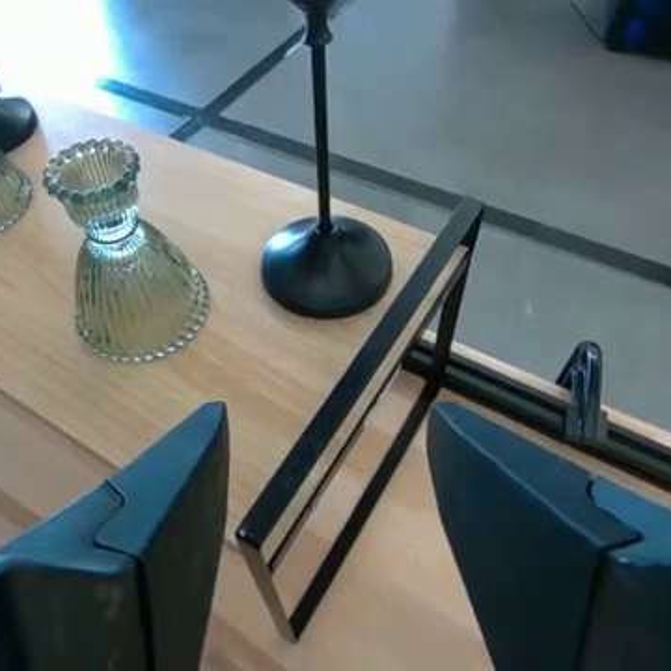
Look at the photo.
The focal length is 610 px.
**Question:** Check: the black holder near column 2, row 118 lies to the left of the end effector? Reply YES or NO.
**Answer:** YES

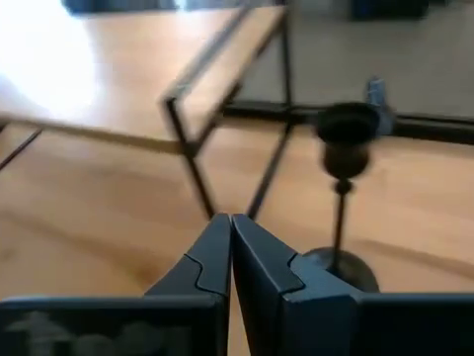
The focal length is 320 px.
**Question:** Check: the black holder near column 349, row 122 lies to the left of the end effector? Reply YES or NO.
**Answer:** NO

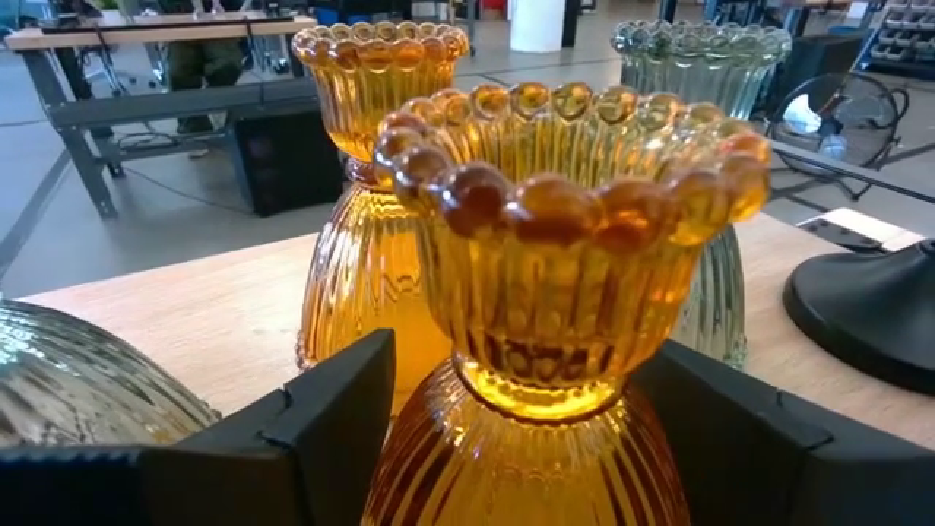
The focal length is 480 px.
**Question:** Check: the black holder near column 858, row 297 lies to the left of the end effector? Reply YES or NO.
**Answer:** NO

